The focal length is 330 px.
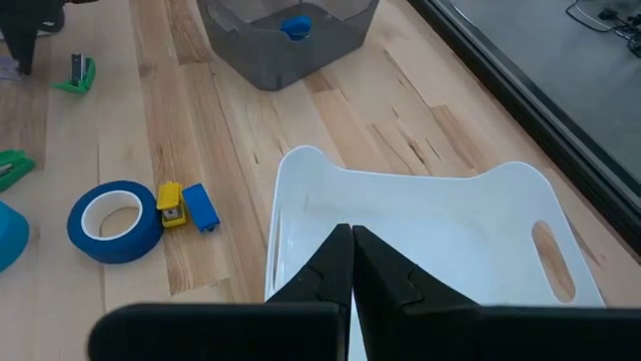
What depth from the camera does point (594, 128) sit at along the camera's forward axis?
177.5 cm

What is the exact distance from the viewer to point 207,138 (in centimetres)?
32.5

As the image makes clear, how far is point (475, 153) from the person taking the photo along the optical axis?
0.352 m

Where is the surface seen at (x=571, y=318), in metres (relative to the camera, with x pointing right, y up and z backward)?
(0.027, -0.015, -0.035)

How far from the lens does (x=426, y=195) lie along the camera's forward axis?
27.5cm

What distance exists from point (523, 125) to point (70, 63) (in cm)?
52.4

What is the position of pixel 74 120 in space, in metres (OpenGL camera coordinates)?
(-0.243, 0.061, -0.320)

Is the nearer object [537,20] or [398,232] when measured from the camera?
[398,232]

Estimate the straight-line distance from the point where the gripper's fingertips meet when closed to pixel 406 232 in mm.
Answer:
194

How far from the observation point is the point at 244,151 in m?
0.322

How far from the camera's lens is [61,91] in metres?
0.338

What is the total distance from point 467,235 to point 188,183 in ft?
0.843

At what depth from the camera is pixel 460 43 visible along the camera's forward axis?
17.43 inches

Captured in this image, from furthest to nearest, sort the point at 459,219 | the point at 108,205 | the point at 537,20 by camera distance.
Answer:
the point at 537,20
the point at 459,219
the point at 108,205

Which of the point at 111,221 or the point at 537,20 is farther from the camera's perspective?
the point at 537,20

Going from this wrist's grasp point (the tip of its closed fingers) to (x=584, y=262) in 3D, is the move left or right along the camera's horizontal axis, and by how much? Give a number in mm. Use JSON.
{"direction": "right", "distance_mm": 162}

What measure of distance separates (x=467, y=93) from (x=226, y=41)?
0.963 ft

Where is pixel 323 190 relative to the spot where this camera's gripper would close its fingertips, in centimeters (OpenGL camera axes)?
(-0.8, 1.2, -16.5)

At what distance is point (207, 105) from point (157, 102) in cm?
5.2

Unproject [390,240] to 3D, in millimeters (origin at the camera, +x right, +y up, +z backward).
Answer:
(61, -50, -284)

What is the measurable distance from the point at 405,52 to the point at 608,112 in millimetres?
2112

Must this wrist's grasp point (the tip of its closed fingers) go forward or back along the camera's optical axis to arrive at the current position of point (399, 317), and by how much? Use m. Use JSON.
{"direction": "back", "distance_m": 0.051}

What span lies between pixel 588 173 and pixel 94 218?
0.463 m

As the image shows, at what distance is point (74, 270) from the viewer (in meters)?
0.244

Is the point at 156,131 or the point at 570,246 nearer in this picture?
the point at 570,246

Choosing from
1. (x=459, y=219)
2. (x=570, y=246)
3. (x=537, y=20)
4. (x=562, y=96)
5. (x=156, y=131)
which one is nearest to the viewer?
(x=570, y=246)

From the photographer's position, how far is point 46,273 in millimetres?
241
